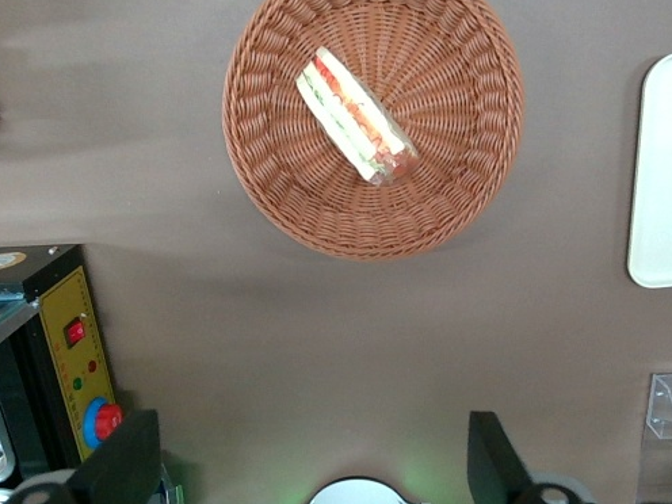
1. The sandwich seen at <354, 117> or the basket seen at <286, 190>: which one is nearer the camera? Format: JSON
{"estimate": "sandwich"}
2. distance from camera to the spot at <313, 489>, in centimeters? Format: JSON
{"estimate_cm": 74.0}
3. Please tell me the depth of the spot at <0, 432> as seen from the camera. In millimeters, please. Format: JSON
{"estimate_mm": 577}
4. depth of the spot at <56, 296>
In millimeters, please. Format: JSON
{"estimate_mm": 561}
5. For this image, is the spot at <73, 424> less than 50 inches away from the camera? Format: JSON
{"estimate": true}
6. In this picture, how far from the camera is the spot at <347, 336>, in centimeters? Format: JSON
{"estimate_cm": 65.6}
